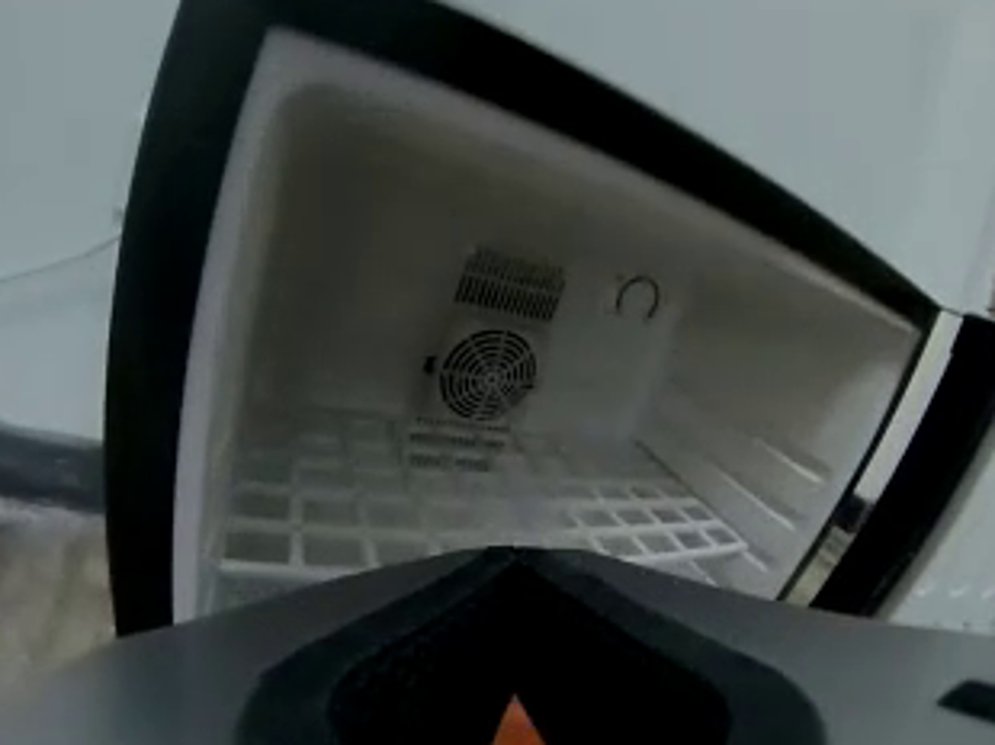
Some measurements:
<question>The fan width? No need to be exact.</question>
<answer>79 mm</answer>
